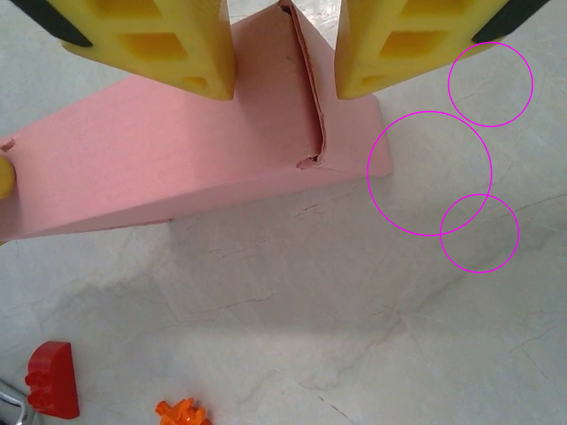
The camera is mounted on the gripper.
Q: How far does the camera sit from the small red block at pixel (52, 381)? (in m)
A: 0.280 m
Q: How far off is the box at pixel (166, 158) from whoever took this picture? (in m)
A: 0.108 m
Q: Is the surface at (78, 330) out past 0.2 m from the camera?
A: yep
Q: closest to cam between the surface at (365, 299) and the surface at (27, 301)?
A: the surface at (365, 299)
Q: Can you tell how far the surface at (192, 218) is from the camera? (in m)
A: 0.231 m
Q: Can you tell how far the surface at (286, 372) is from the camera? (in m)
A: 0.207 m
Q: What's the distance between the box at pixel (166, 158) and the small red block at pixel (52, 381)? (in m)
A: 0.278 m
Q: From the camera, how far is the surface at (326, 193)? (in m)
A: 0.190 m
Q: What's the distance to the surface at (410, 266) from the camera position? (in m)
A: 0.173 m
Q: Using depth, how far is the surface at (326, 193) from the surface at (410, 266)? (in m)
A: 0.057 m
